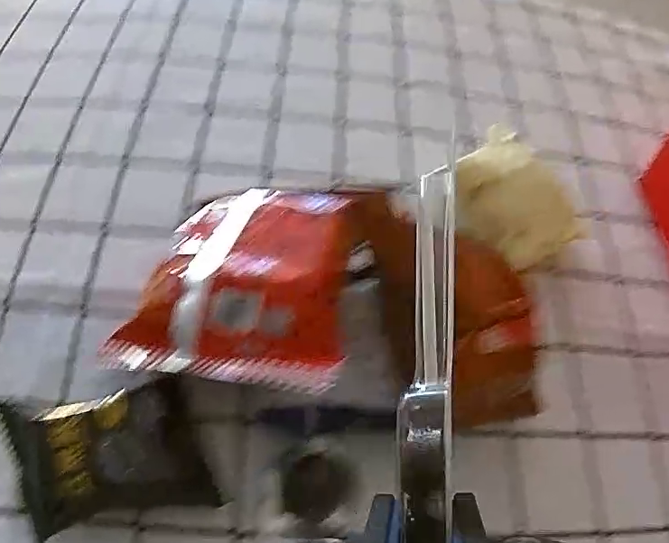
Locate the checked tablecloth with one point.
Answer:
(86, 110)

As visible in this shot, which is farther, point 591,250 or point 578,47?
point 578,47

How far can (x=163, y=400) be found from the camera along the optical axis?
0.25 m

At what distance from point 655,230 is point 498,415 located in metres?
0.18

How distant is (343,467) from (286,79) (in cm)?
24.6

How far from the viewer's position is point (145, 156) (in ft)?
1.15

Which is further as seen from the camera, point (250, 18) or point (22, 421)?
point (250, 18)

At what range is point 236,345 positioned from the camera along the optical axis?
0.812 feet

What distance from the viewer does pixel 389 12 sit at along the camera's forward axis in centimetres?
47.3

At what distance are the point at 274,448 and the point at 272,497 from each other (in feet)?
0.07

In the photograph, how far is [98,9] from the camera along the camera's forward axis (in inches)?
16.95

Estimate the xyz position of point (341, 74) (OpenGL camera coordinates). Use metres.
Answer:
(0.002, 0.124, -0.415)

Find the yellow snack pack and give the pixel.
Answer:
[433,326]

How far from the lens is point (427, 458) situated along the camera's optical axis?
0.432 ft

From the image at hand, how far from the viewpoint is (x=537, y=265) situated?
34.3 cm

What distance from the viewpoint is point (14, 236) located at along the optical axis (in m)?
0.31

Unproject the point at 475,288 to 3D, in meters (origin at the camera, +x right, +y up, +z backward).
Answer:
(0.052, -0.006, -0.246)

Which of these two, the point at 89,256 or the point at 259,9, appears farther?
the point at 259,9

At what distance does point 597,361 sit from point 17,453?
0.26 m
